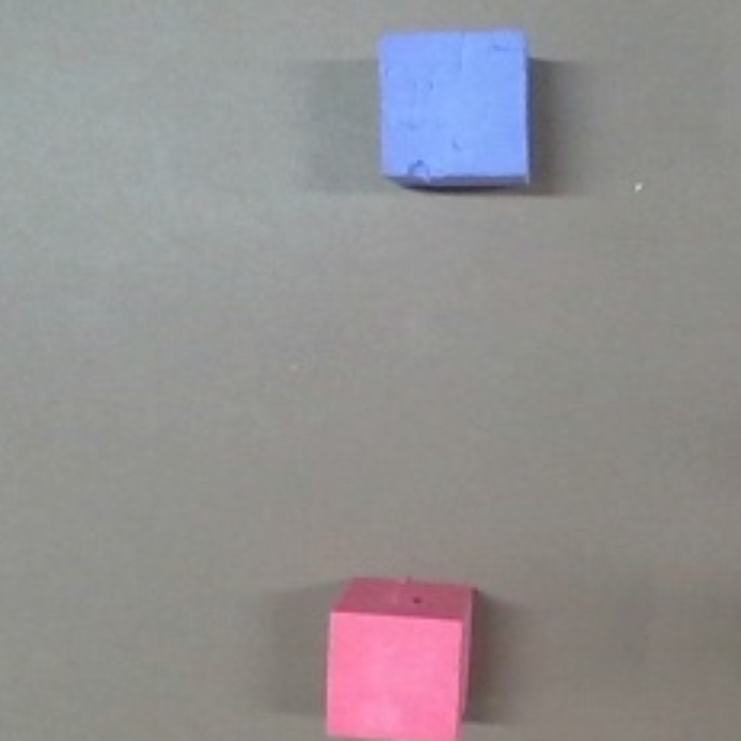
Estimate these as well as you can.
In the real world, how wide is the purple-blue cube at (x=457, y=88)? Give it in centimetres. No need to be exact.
Best guess: 6 cm.
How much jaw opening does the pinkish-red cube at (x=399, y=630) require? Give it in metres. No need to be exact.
Maybe 0.06 m.
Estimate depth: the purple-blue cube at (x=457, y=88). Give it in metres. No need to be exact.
I'd say 0.52 m.
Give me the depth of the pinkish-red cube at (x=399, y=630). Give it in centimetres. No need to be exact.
About 55 cm from the camera.
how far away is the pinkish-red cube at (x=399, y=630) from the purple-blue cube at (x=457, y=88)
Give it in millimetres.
Roughly 235 mm in a straight line.
